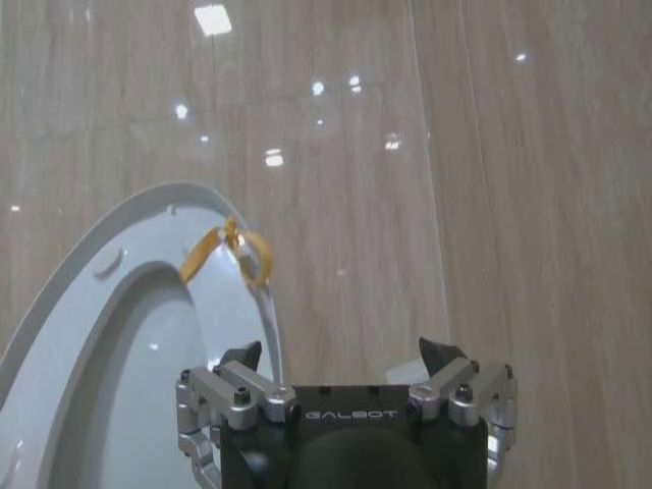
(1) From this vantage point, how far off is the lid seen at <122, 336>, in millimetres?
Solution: I'd estimate 469 millimetres.
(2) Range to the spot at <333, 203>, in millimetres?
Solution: Its depth is about 758 millimetres.
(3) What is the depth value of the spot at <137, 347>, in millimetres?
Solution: Looks like 470 millimetres.
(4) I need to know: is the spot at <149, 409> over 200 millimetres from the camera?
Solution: Yes.
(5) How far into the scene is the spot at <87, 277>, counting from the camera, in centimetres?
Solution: Depth: 46.2 centimetres.
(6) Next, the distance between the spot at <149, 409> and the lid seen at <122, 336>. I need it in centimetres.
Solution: Roughly 8.8 centimetres in a straight line.
